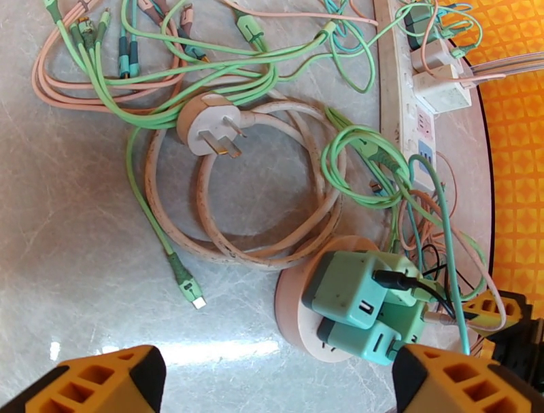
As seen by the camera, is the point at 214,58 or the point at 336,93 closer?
the point at 214,58

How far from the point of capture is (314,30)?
9.10 inches

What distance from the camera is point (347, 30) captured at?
256 millimetres

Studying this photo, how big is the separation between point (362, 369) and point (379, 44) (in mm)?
374

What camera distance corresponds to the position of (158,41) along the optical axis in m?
0.154

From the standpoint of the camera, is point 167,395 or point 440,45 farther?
point 440,45

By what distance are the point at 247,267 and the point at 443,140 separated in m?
0.359

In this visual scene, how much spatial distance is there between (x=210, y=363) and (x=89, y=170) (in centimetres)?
14.7

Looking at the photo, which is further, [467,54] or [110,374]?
[467,54]

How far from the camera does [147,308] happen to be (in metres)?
0.155

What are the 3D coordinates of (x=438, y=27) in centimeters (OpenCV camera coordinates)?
(20.1, -23.4, 24.0)

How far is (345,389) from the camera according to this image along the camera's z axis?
0.247 meters

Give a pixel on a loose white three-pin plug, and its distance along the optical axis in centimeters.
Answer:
(207, 129), 14.9 centimeters

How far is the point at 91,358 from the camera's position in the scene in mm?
67

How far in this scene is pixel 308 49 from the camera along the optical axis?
158mm

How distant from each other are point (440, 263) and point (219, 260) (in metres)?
0.307

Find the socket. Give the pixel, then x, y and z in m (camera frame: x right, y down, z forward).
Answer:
(294,307), at (0.012, 0.057, 0.179)

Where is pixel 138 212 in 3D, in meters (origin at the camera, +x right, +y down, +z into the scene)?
(-0.080, -0.004, 0.154)

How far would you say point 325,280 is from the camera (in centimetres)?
16.9
